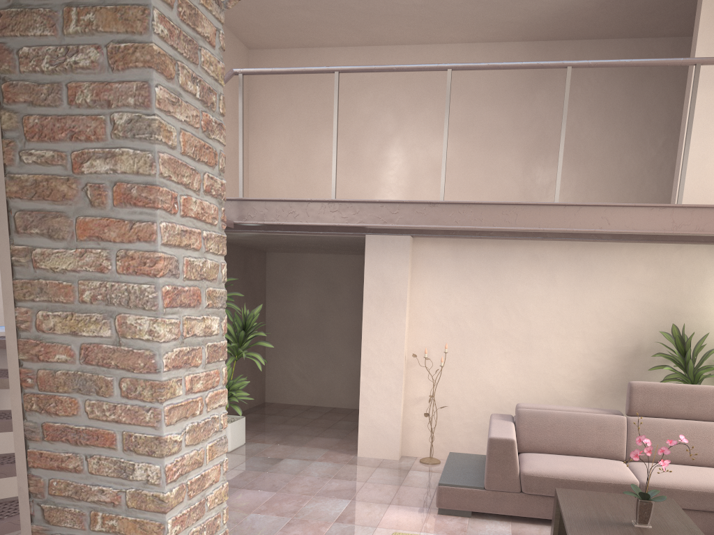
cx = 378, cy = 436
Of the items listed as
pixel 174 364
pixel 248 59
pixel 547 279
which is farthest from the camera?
pixel 248 59

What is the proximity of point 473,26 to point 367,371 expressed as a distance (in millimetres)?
3847

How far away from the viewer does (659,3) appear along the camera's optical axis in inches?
230

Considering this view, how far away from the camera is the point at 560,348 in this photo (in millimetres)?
5636

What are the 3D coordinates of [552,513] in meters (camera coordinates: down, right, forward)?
(0.52, 1.18, 4.28)

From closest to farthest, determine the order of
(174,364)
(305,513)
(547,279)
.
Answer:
(174,364) → (305,513) → (547,279)

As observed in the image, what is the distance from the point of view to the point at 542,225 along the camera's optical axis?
4802 mm

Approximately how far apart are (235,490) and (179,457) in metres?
3.13

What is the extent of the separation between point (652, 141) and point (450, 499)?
496 centimetres

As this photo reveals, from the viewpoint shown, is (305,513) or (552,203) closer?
(305,513)

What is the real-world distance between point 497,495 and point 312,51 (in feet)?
19.2

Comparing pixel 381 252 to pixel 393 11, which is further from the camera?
pixel 393 11

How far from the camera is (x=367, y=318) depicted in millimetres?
5729

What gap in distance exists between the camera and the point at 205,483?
191 cm

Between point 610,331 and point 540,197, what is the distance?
2373 millimetres

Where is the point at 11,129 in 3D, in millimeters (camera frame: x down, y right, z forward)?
(-760, -907, 1563)

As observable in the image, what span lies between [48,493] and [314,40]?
6.99 meters

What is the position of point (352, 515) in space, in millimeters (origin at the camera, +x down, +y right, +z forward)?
(546, -179, 4368)

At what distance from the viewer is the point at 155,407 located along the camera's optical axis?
1639 mm

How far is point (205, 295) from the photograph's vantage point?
5.96 ft

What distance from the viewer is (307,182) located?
756 cm

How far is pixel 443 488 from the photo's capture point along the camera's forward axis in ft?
14.4

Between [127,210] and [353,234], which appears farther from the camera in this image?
[353,234]
